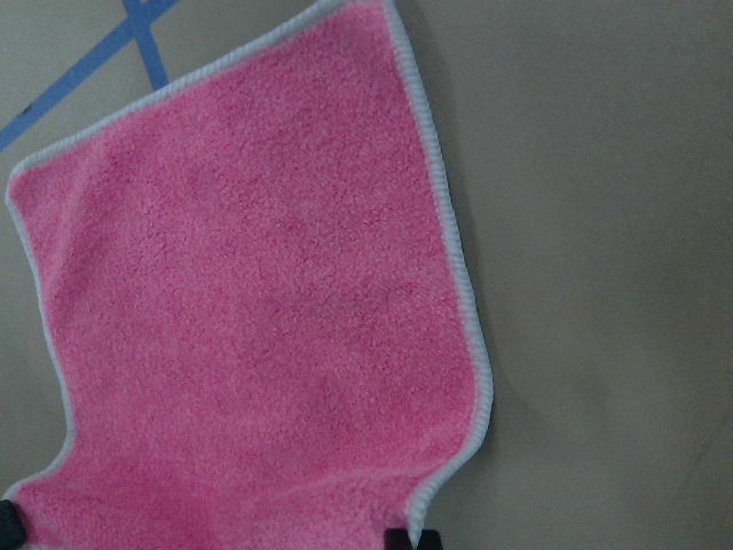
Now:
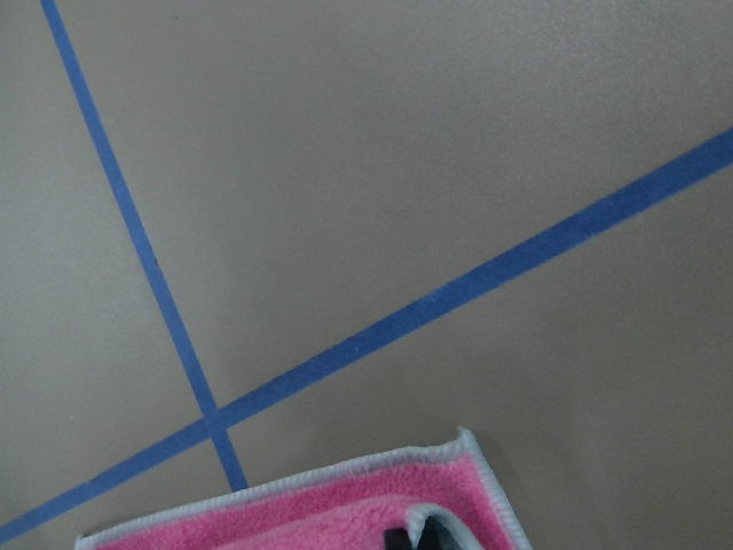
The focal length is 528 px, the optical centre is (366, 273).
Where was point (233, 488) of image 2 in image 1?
[155, 89]
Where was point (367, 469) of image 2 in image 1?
[281, 37]
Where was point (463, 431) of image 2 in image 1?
out of view
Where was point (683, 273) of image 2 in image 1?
out of view
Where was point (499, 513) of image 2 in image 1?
[403, 56]
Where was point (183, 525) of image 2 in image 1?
[106, 133]
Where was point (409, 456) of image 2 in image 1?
[321, 10]
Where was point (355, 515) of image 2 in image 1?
[265, 82]
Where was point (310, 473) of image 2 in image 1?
[227, 56]
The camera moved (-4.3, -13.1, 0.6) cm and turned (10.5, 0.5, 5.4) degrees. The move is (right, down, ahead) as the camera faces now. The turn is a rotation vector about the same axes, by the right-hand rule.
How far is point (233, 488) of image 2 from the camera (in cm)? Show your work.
Match in image 1: (155, 89)
Lens distortion: small
Without the rotation = (155, 89) rotated by (-10.5, -0.5, -5.4) degrees = (147, 211)
Disparity in y = 211 − 488 = -277 px
Pixels from centre = 211 − 273 = -62 px
Depth = (focal length × move down − pixels from centre × move ahead) / disparity = (528 × (-13.1) − (-62) × 0.6) / (-277) = (-6916.8 − (-37.2)) / (-277) = -6879.6 / (-277) = 24.8 cm
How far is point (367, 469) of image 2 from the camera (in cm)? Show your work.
Match in image 1: (281, 37)
Lens distortion: small
Without the rotation = (281, 37) rotated by (-10.5, -0.5, -5.4) degrees = (265, 154)
Disparity in y = 154 − 469 = -315 px
Pixels from centre = 154 − 273 = -119 px
Depth = (focal length × move down − pixels from centre × move ahead) / disparity = (528 × (-13.1) − (-119) × 0.6) / (-315) = (-6916.8 − (-71.4)) / (-315) = -6845.4 / (-315) = 21.7 cm
